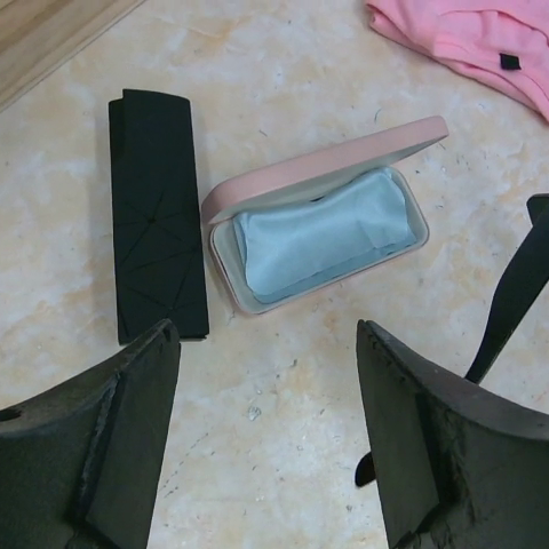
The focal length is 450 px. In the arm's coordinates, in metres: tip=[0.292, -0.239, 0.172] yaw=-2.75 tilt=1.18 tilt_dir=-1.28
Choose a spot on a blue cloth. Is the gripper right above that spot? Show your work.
Blue cloth: pixel (296, 246)
Going straight down, the gripper lands at: (216, 371)
Error right in the picture ≈ 0.053 m
Error up in the picture ≈ 0.089 m
Picture right, in the arm's axes = (cos(yaw), sin(yaw)) = (cos(-2.75), sin(-2.75)) = (-0.924, -0.382)
Picture up, in the arm's axes = (-sin(yaw), cos(yaw)) = (0.382, -0.924)
Move = error right · picture right + error up · picture up = 0.053 · (-0.924, -0.382) + 0.089 · (0.382, -0.924) = (-0.015, -0.102) m
Target = tip + move = (0.292, -0.239) + (-0.015, -0.102) = (0.277, -0.341) m
Length of the move = √((-0.015)² + (-0.102)²) = 0.103 m
Lined up (within 0.02 m)? 0.103 ≥ 0.02, so no
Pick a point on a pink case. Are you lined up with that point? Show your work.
Pink case: pixel (307, 177)
Going straight down, the gripper lands at: (216, 371)
Error right in the picture ≈ 0.037 m
Error up in the picture ≈ 0.100 m
Picture right, in the arm's axes = (cos(yaw), sin(yaw)) = (cos(-2.75), sin(-2.75)) = (-0.924, -0.382)
Picture up, in the arm's axes = (-sin(yaw), cos(yaw)) = (0.382, -0.924)
Move = error right · picture right + error up · picture up = 0.037 · (-0.924, -0.382) + 0.100 · (0.382, -0.924) = (0.004, -0.107) m
Target = tip + move = (0.292, -0.239) + (0.004, -0.107) = (0.296, -0.346) m
Length of the move = √(0.004² + (-0.107)²) = 0.107 m
Lined up (within 0.02 m)? 0.107 ≥ 0.02, so no
